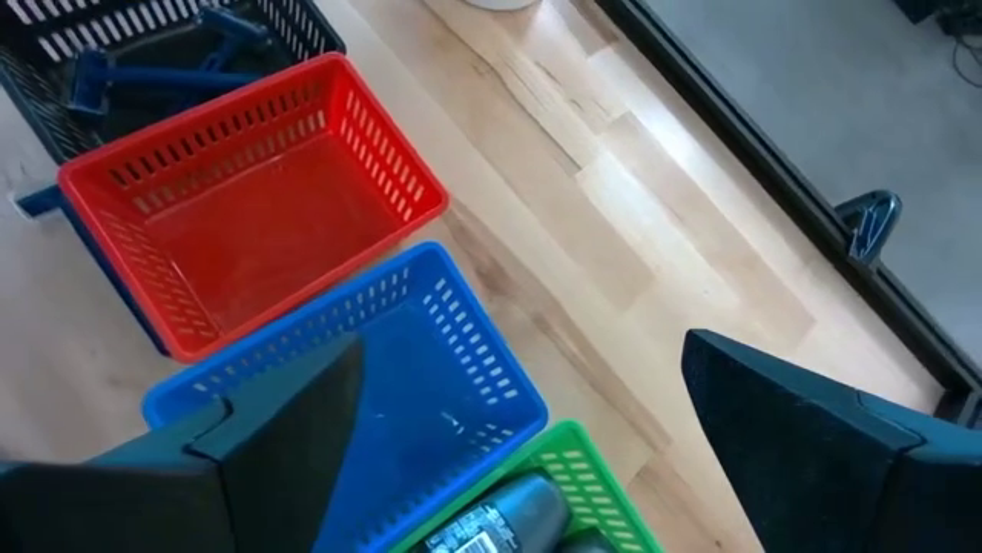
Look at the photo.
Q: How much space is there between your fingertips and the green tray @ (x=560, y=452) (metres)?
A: 0.186
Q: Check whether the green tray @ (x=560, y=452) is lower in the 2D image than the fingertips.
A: yes
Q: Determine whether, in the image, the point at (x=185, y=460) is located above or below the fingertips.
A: below
